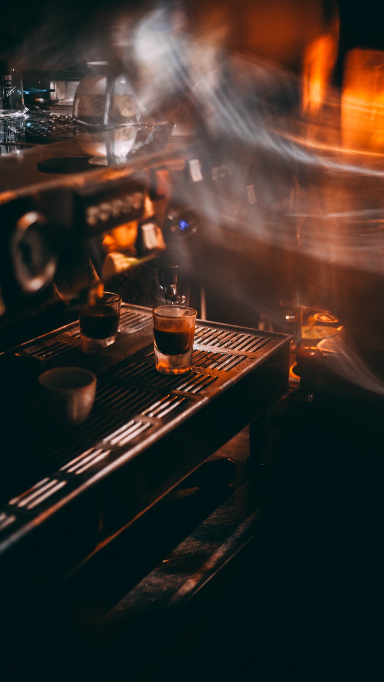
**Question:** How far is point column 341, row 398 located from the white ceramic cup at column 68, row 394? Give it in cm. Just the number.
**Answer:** 58.8

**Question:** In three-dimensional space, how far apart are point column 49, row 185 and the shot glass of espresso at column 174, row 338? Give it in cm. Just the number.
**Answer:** 31.0

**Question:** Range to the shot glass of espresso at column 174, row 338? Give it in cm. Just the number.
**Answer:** 108.6

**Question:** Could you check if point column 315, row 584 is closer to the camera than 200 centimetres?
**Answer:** Yes

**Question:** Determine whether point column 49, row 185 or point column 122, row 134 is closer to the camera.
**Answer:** point column 49, row 185

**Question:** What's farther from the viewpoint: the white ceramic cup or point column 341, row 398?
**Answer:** point column 341, row 398

